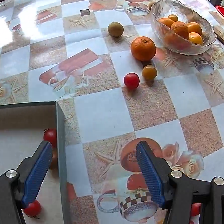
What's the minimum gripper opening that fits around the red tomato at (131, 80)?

Around 2.1 cm, I'd say.

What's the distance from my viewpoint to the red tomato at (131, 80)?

19.8 cm from the camera.

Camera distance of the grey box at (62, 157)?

It's roughly 15.7 cm from the lens.

